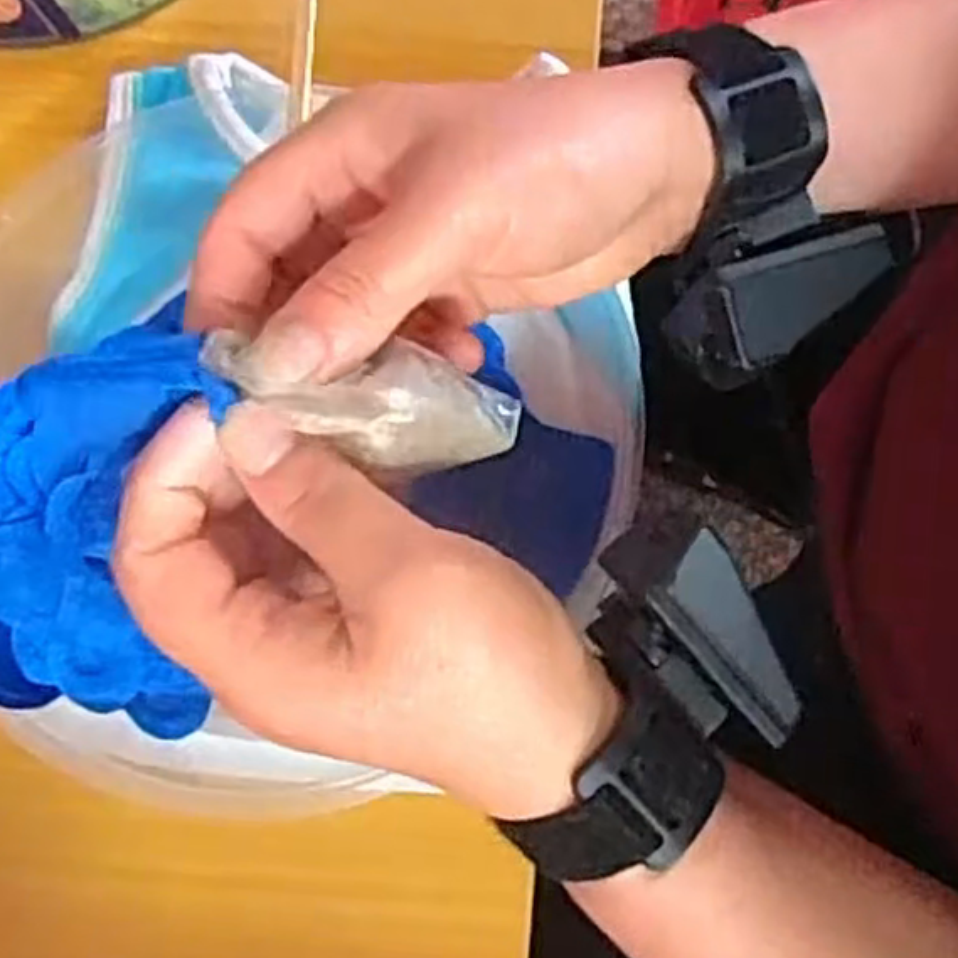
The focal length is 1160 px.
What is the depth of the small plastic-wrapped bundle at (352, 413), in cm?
29.4
